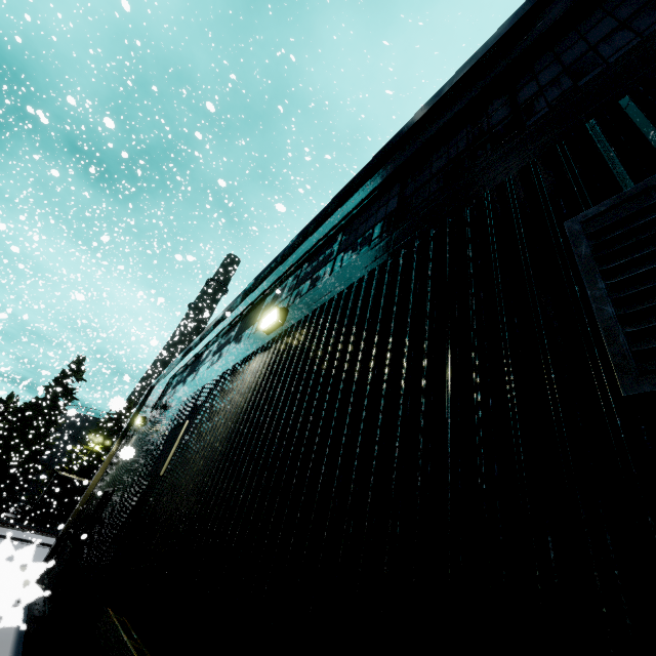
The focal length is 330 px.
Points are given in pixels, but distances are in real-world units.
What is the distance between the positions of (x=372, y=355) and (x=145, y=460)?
7297 mm

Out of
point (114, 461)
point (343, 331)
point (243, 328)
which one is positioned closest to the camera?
point (343, 331)

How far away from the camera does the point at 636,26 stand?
2.37 metres

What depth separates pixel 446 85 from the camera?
4.15 metres

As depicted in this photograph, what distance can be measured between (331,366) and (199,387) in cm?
504

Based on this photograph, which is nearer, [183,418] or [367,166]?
[367,166]

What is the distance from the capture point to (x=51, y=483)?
33.8 metres

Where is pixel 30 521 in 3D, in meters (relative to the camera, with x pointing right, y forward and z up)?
(-30.70, 33.81, -19.92)

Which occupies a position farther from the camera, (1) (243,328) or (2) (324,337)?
(1) (243,328)

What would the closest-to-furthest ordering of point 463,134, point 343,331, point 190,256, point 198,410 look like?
point 343,331 < point 463,134 < point 190,256 < point 198,410

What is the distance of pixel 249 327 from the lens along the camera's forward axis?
7000 mm

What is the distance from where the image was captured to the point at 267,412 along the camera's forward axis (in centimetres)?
351

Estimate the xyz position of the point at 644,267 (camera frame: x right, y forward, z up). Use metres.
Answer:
(1.25, 1.30, 0.24)

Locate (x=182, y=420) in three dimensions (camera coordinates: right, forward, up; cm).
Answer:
(-291, 658, -186)

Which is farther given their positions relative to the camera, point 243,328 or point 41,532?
point 41,532

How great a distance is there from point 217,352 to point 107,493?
18.8 feet

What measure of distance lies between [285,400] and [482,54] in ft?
14.7

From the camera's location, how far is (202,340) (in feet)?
34.8

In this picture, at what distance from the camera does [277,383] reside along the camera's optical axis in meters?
3.71

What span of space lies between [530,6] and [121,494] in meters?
10.8

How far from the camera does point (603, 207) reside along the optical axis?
1.57 metres

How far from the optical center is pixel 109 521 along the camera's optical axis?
7059 millimetres

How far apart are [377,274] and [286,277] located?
3.67m
